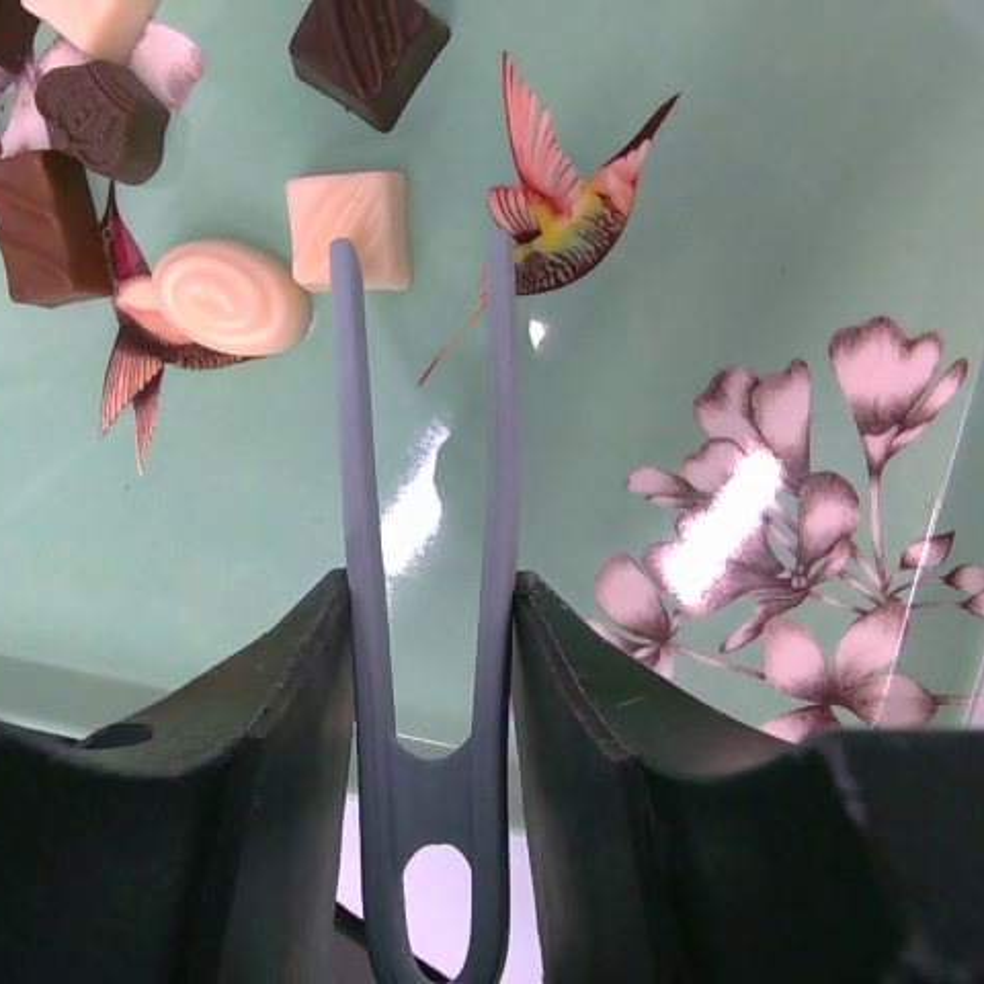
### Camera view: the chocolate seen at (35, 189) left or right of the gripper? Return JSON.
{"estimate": "left"}

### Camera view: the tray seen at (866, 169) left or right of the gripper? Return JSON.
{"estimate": "right"}

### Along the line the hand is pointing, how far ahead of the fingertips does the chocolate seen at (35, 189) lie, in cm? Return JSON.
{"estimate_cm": 9}

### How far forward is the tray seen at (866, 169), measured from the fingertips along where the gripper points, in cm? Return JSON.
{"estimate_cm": 8}

